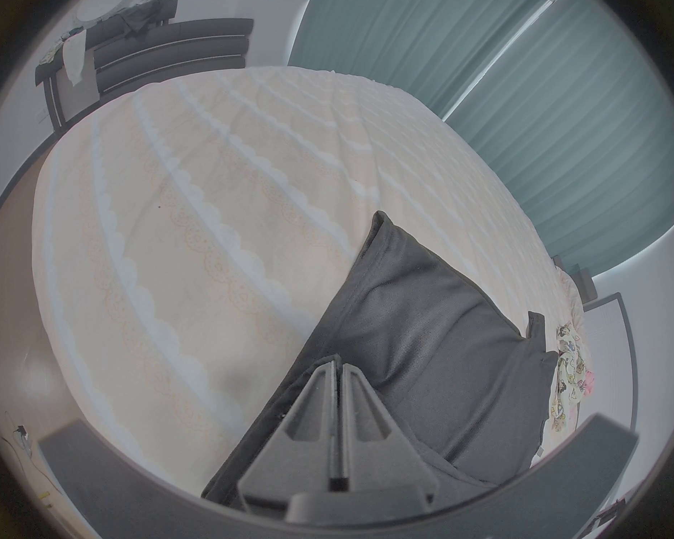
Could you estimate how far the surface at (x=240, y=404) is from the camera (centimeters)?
approx. 9.2 centimeters
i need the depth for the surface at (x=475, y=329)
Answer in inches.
approx. 7.5 inches
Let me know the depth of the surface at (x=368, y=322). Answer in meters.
approx. 0.139 meters
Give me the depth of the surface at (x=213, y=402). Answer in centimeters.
approx. 8.6 centimeters
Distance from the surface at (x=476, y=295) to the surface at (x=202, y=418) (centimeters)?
approx. 29.9 centimeters
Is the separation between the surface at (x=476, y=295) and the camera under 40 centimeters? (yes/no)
yes
